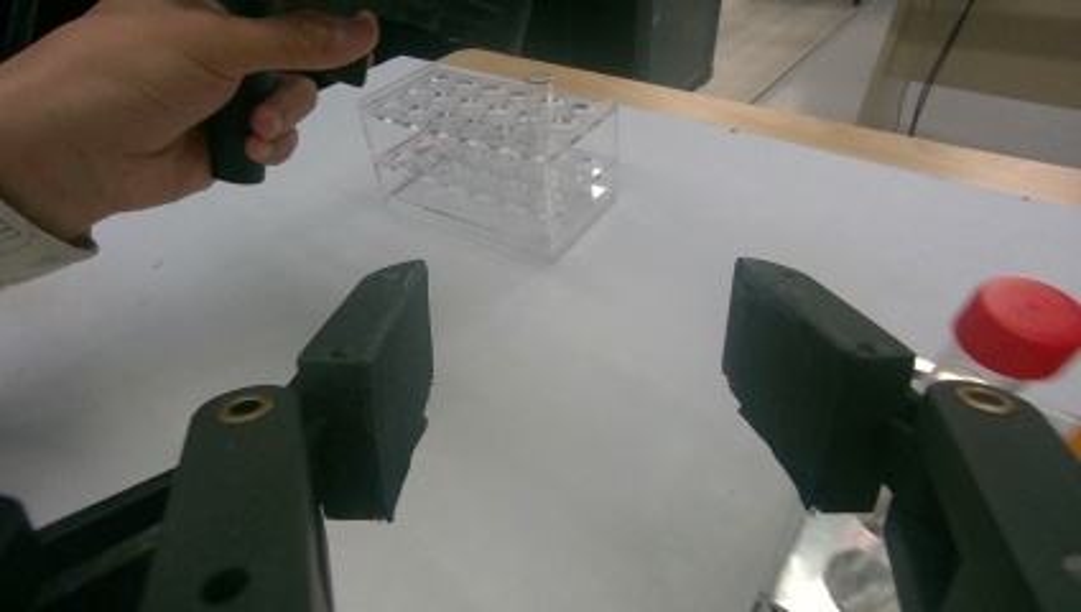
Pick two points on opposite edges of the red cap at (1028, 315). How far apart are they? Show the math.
Real span: about 2.1 cm
Edge pixels: (993, 369), (1048, 286)
Span in the image = sqrt((1048 - 993)^2 + (369 - 286)^2) = 100 px
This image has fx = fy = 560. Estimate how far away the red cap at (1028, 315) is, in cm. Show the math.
Depth = focal length * real span / span in the image = 560 * 2.1 / 100 = 11.8 cm
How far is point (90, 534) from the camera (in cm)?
6.2
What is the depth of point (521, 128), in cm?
33.1
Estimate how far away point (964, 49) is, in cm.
122.1
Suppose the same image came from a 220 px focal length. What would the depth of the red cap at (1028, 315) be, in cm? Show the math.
Depth = focal length * real span / span in the image = 220 * 2.1 / 100 = 4.6 cm
